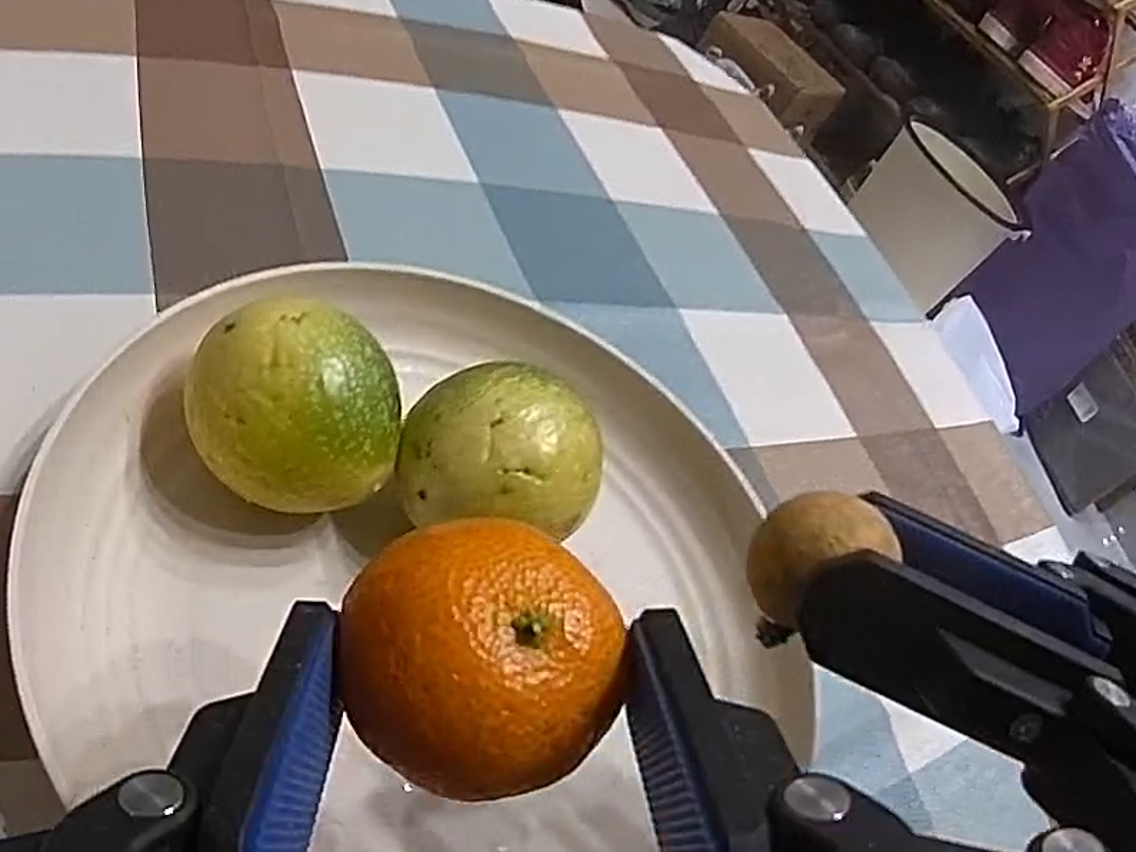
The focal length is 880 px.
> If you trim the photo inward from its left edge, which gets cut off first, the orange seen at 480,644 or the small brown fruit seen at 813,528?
the orange
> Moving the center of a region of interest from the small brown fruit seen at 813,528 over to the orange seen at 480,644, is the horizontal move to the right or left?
left
